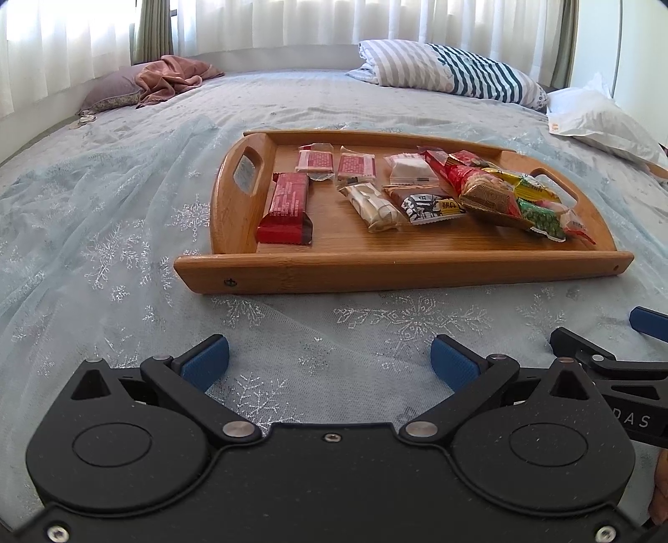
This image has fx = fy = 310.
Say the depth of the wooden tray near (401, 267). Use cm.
17.2 centimeters.
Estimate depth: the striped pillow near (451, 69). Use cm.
102.2 centimeters.
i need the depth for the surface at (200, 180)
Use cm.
29.1 centimeters.
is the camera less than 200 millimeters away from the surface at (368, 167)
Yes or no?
No.
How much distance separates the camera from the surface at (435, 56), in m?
1.043 meters.
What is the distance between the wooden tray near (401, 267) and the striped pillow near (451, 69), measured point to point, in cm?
124.1 centimeters.
